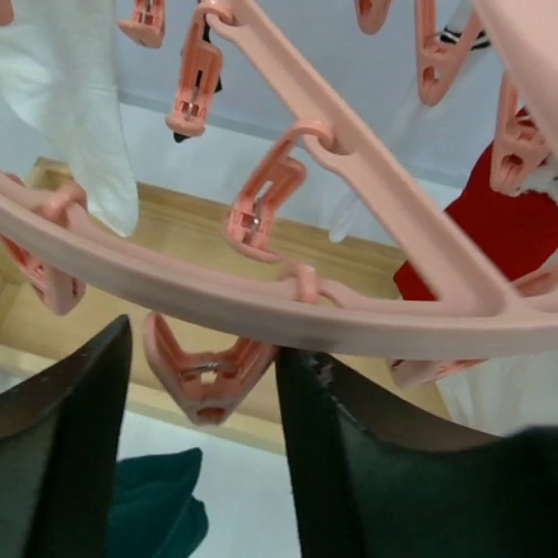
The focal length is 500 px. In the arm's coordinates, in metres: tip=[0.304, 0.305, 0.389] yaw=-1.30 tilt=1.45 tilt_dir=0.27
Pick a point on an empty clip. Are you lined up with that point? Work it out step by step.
Empty clip: at (208, 381)
Going straight down, the gripper lands at: (187, 494)
Gap right in the image ~ 0.003 m
Gap up in the image ~ -0.019 m (measured in the arm's xy plane; from this camera angle, the point appears above the landing spot)
Image right, in the arm's axes = (cos(yaw), sin(yaw)) = (cos(-1.30), sin(-1.30)) = (0.267, -0.964)
Image up, in the arm's axes = (-sin(yaw), cos(yaw)) = (0.964, 0.267)
Move = gap right * image right + gap up * image up = 0.003 * (0.267, -0.964) + (-0.019) * (0.964, 0.267) = (-0.018, -0.008) m
Goal = tip + move = (0.304, 0.305) + (-0.018, -0.008) = (0.286, 0.297) m
Distance to move = sqrt((-0.018)**2 + (-0.008)**2) = 0.01970 m
Lined up (within 0.02 m)? 0.01970 < 0.02, so yes
